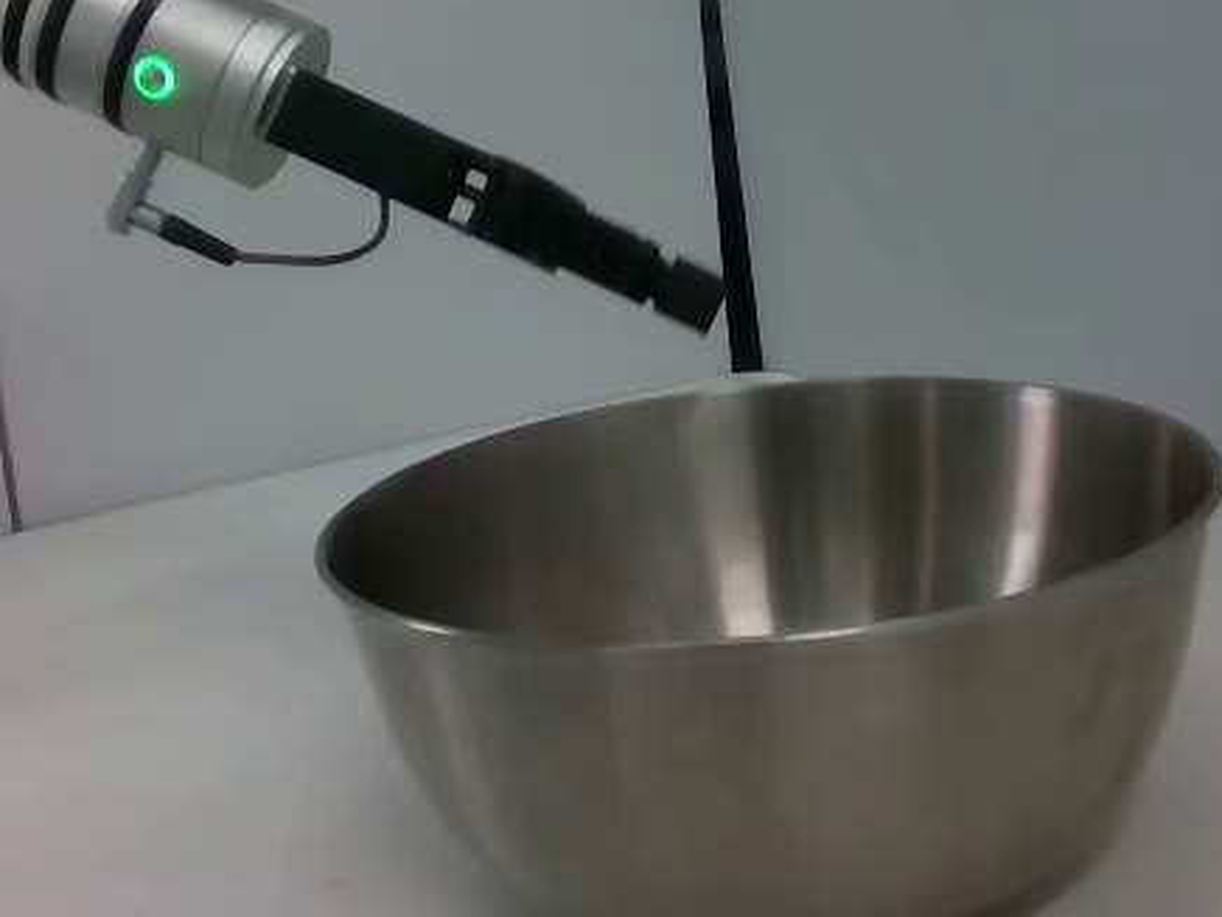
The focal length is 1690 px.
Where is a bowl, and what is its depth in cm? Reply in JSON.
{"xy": [937, 713], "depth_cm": 31.9}
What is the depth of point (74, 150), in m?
0.829
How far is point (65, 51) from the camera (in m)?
0.495
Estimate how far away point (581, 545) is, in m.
0.500
